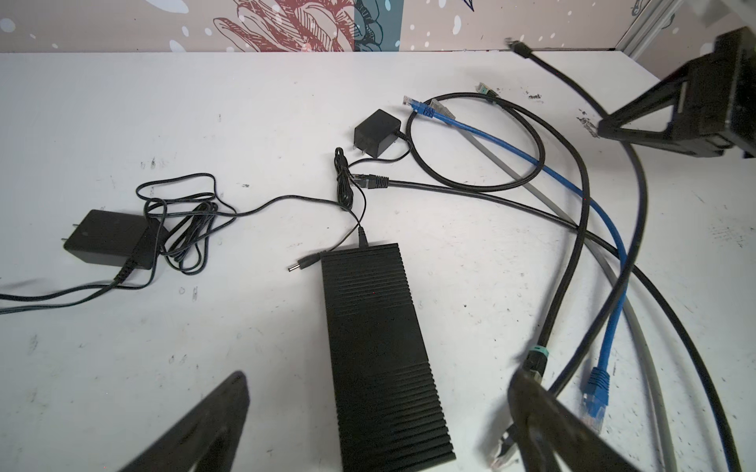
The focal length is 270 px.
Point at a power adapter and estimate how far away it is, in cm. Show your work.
Location: (111, 236)
Edge pixels: (112, 265), (119, 213)
Size in pixels = sqrt((119 - 112)^2 + (265 - 213)^2) = 52 px
True size: about 3.9 cm
Distance from the camera = focal length * true size / size in pixels = 270 * 3.9 / 52 = 20.2 cm
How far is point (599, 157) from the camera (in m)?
0.37
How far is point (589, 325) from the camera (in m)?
0.24
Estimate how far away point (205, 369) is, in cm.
18.5
